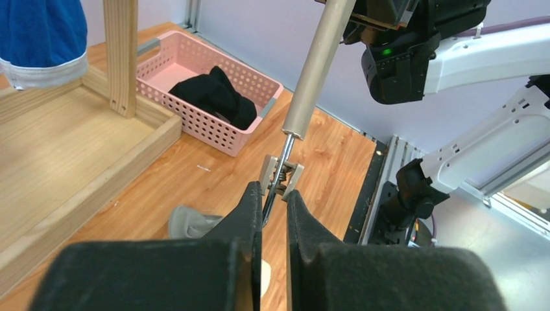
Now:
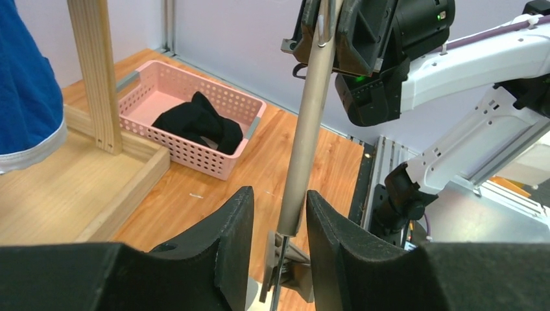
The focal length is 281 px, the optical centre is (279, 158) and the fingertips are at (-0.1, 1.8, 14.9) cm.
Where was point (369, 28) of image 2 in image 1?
out of view
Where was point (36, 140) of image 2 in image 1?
[58, 60]
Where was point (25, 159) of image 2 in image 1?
[45, 77]
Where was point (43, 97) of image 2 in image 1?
[69, 19]
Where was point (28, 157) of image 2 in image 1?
[48, 77]
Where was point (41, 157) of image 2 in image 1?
[60, 80]
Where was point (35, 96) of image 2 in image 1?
[61, 14]
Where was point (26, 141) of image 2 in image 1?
[49, 58]
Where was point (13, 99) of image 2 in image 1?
[41, 7]
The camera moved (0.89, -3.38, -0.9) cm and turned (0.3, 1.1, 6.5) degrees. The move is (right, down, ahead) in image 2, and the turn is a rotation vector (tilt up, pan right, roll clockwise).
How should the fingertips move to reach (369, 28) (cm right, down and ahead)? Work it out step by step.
In image 1: out of view, so can't triangulate
Estimated depth ≈ 18.7 cm
Right of the camera = (x − centre x) × depth ÷ focal length = (369 − 279) × 18.7 ÷ 281 = 6.0 cm
Down from the camera = (y − centre y) × depth ÷ focal length = (28 − 158) × 18.7 ÷ 281 = -8.7 cm
Offset = (right, down, depth) − fingertips = (6.0, -8.7, 18.7) − (-0.1, 1.8, 14.9) = (6.1, -10.5, 3.8) cm
Between the fingers? no
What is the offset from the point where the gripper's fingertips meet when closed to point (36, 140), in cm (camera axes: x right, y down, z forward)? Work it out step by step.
In image 1: (58, 60)
Lens distortion: small
With the camera's turn undone = (58, 60) rotated by (-0.3, -1.1, -6.5) degrees = (40, 86)
Parallax in y = 86 − 140 = -54 px
Pixels from centre = 86 − 158 = -72 px
Depth = (focal length × move down − pixels from centre × move ahead) ÷ parallax = (281 × (-3.38) − (-72) × (-0.9)) ÷ (-54) = (-949.78 − 64.8) ÷ (-54) = -1014.58 ÷ (-54) = 18.8 cm
Right of the camera ≈ -16.6 cm
Down from the camera ≈ -1.2 cm
Offset = (right, down, depth) − fingertips = (-16.6, -1.2, 18.8) − (-0.1, 1.8, 14.9) = (-16.5, -3.0, 3.9) cm
Between the fingers? no
